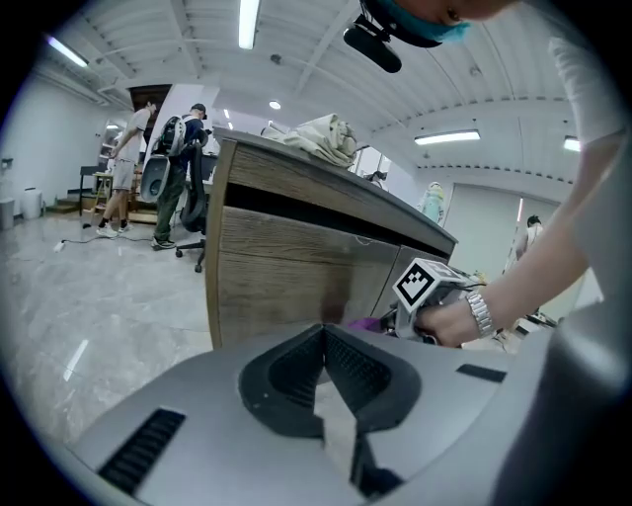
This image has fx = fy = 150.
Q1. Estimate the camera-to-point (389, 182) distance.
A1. 448.9cm

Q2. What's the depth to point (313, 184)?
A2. 20.4cm

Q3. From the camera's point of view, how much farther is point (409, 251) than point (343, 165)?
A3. 15.9cm

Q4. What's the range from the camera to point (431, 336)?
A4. 16.6cm

